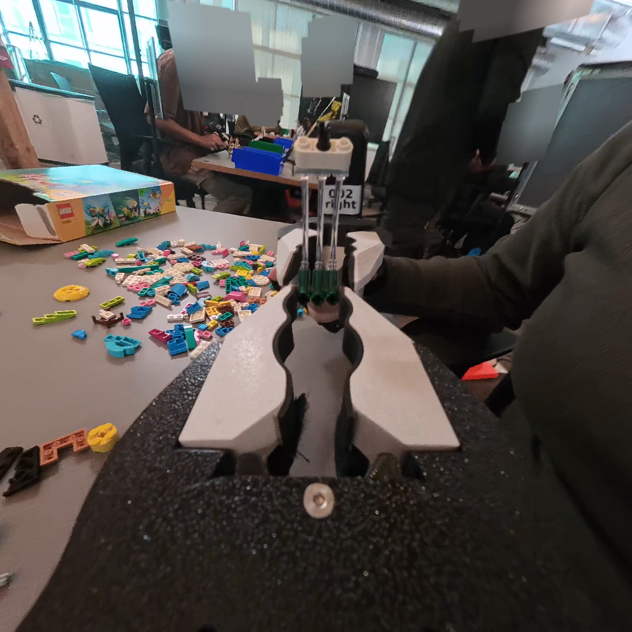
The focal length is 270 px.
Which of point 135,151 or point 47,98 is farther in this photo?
point 47,98

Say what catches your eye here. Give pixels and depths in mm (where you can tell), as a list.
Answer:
- white brick (323,152): 105 mm
- small assembly (318,219)

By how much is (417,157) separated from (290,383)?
3.577 feet

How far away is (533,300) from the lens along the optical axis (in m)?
0.318

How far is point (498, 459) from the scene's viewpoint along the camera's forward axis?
0.060 m

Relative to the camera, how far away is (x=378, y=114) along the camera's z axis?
194.56 inches

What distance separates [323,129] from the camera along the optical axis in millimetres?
104

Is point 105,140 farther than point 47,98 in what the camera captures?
Yes

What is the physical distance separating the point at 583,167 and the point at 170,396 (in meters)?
0.380

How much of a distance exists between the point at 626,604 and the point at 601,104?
909mm

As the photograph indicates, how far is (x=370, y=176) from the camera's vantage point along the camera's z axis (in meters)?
4.284

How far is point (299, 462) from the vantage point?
0.201m

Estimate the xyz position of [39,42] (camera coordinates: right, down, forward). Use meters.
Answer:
(-4.418, -4.371, 4.234)

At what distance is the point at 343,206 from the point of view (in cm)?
27.5

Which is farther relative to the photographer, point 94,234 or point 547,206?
point 94,234

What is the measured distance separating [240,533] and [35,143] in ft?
16.661

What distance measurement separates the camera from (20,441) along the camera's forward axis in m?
0.179

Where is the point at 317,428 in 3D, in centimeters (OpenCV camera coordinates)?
(0.1, 9.6, 22.7)
